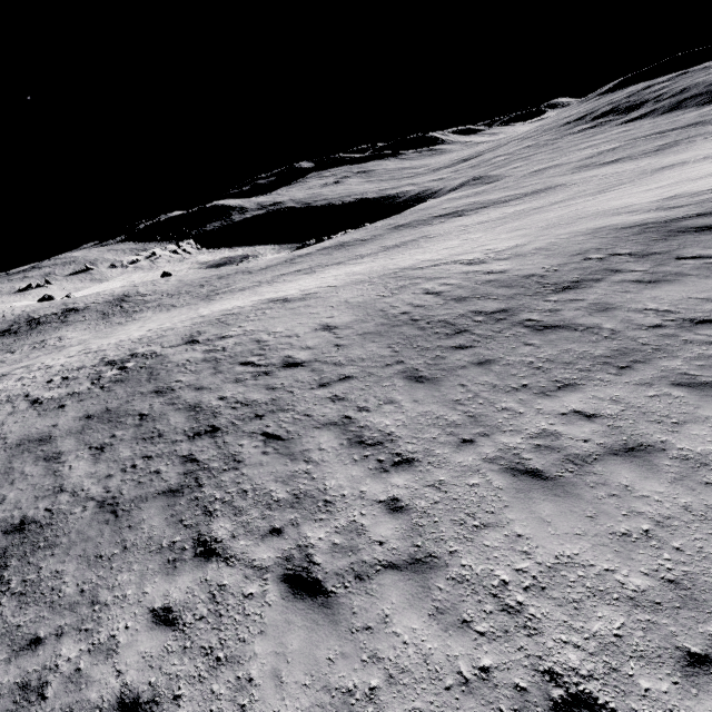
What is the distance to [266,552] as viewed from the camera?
6.23 meters

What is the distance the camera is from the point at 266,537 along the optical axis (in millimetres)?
6512

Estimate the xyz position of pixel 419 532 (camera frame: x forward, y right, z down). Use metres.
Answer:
(5.77, 1.04, 2.86)

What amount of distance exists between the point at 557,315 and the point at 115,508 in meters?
13.0

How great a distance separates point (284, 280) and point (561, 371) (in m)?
32.9

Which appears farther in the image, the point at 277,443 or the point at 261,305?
the point at 261,305

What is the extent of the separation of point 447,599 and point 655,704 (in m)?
2.14

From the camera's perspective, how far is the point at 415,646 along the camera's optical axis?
14.4ft

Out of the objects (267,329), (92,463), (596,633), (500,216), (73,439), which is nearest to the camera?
(596,633)

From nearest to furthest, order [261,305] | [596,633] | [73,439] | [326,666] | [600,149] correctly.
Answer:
[596,633] → [326,666] → [73,439] → [261,305] → [600,149]

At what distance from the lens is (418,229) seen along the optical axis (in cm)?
4772

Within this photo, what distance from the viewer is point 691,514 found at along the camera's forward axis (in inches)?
193

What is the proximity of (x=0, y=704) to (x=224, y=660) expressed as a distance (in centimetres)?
344

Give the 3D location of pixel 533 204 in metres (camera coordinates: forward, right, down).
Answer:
(39.47, 19.67, -16.84)

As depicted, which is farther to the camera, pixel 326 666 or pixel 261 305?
pixel 261 305

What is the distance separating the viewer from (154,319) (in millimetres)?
38312

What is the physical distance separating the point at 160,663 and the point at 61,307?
260 ft

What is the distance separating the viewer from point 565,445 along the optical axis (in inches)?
257

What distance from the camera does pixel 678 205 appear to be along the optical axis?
17406 mm

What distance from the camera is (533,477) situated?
241 inches

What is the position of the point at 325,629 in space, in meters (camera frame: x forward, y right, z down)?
(4.86, -0.42, 3.73)

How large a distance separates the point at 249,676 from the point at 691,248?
17.3m

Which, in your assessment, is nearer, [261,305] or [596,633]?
[596,633]
